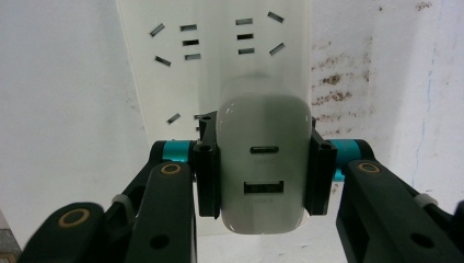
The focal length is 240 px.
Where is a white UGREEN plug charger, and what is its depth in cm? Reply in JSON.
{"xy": [263, 124], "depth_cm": 8.3}
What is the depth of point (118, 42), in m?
0.136
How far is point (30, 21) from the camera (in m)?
0.132
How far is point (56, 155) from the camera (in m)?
0.160
